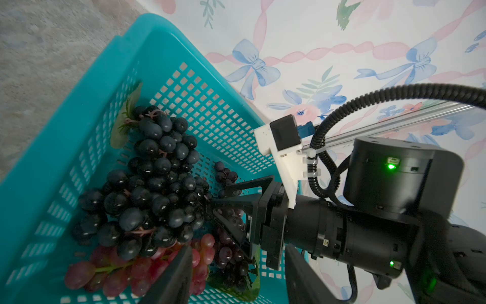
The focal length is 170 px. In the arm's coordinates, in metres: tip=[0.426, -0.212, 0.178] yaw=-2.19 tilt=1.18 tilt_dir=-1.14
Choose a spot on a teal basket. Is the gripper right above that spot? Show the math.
Teal basket: pixel (66, 163)
Spot straight below the gripper: (148, 249)
Error right in the picture: about -0.079 m
Error up in the picture: about 0.040 m
Picture right, in the arm's axes = (cos(yaw), sin(yaw)) = (cos(-2.19), sin(-2.19)) = (-0.580, -0.814)
Picture up, in the arm's axes = (-sin(yaw), cos(yaw)) = (0.814, -0.580)
Move = error right * picture right + error up * picture up = -0.079 * (-0.580, -0.814) + 0.040 * (0.814, -0.580) = (0.078, 0.041) m
Target = tip + move = (0.426, -0.212) + (0.078, 0.041) = (0.504, -0.171) m
Distance to move = sqrt(0.078^2 + 0.041^2) = 0.088 m
Lined up (within 0.02 m)? 0.088 >= 0.02, so no
